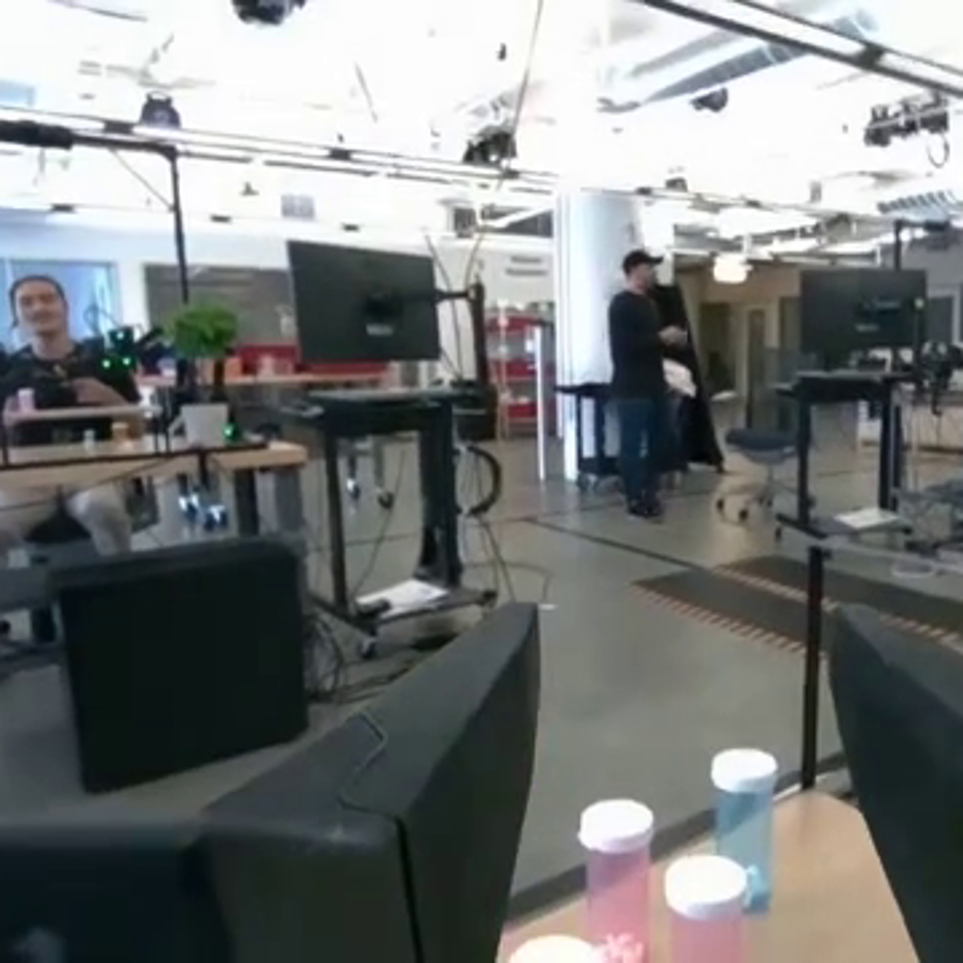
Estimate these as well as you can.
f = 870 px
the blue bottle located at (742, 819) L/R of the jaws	Right.
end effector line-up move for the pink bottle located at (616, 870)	Left 0.8 centimetres, down 18.0 centimetres.
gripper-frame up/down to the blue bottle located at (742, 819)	Down 19.5 centimetres.
